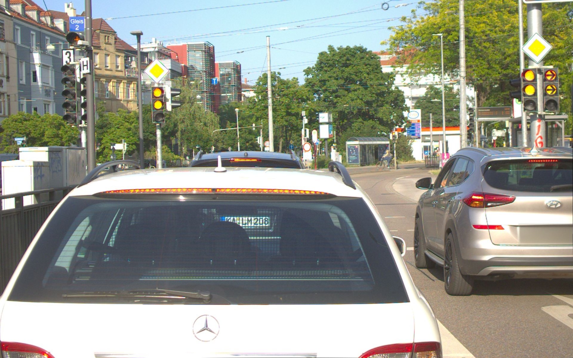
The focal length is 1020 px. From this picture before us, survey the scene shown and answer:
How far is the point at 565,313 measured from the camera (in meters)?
10.1

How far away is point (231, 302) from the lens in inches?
132

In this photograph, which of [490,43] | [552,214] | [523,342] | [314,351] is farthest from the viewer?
[490,43]

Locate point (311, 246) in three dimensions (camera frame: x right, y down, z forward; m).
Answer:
(0.09, 0.25, 3.58)

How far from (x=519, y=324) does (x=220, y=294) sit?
656cm

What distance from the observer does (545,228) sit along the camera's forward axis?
10.4 metres

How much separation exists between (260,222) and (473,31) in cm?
6488

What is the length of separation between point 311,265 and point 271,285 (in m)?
0.15

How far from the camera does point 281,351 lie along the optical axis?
10.9 ft

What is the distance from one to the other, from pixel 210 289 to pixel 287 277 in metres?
0.26

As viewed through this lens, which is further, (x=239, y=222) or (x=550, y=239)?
(x=550, y=239)

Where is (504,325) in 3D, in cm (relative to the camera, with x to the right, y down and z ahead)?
(203, 138, 946)

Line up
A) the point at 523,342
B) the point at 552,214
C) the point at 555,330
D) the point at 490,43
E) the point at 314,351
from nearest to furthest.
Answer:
the point at 314,351, the point at 523,342, the point at 555,330, the point at 552,214, the point at 490,43

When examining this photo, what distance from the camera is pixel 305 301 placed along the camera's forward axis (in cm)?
335

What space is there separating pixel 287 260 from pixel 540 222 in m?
8.02

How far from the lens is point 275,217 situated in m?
3.67

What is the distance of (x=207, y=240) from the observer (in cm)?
346

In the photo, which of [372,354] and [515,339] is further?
[515,339]

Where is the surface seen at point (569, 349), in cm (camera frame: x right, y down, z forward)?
(232, 141, 833)

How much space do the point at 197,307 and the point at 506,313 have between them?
287 inches

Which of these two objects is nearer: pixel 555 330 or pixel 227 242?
pixel 227 242

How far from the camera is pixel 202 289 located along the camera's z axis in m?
3.34

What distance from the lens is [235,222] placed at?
12.0ft
